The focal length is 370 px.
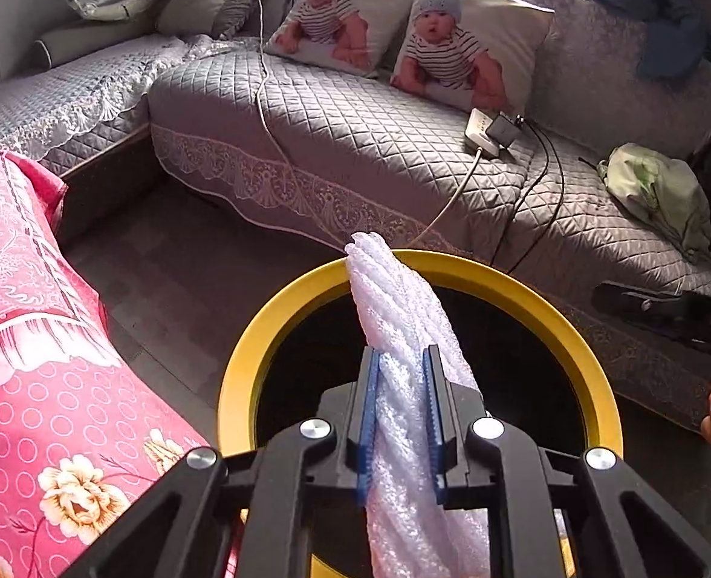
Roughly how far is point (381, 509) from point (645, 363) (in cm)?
75.5

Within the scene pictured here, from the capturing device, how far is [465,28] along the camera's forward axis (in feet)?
2.49

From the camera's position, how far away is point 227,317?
865mm

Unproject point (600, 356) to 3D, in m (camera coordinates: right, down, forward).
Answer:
(0.481, 0.144, 0.618)

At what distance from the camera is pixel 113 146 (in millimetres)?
814

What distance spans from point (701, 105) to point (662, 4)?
0.35 metres

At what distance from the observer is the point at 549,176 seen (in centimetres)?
65.6

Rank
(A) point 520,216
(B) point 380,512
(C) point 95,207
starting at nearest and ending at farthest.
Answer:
1. (B) point 380,512
2. (A) point 520,216
3. (C) point 95,207

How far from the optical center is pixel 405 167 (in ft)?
1.96

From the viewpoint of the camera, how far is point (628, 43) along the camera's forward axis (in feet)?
2.26

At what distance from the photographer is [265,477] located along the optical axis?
6.6 cm

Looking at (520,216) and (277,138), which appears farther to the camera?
(277,138)

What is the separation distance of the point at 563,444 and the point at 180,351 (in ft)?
2.60

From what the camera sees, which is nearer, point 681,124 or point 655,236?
point 655,236

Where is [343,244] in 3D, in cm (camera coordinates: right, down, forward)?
(-2.4, -8.8, 73.9)

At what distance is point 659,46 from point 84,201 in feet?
5.71

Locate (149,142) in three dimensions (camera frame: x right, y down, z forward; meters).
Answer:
(-0.628, -0.413, 0.920)

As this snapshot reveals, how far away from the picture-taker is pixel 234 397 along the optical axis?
200 millimetres

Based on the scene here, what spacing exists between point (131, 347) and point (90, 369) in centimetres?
67.6

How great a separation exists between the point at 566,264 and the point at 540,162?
11.12 inches

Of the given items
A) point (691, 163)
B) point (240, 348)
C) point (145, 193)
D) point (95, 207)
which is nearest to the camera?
point (240, 348)

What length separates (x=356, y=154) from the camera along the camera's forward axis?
62.4cm

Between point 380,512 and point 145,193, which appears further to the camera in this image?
point 145,193
